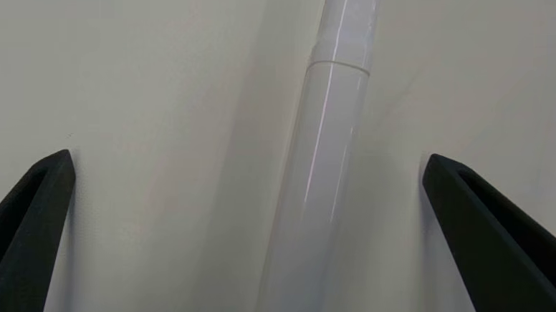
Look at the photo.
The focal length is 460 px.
What's the range from the camera to the point at (213,245)?
5.0 in
What's the range from the camera to the point at (242,60)?
5.3 in
What's the range from the camera to the point at (326,198)?
4.7 in
What's the range from the camera to the point at (330,196)?
4.7 in
What's the range from the camera to the point at (524,140)?
5.7 in
What's the range from the camera to the point at (144,97)?
5.1 in
Does the point at (105,214) fall at a range of less than 6.6 in from the camera?
yes
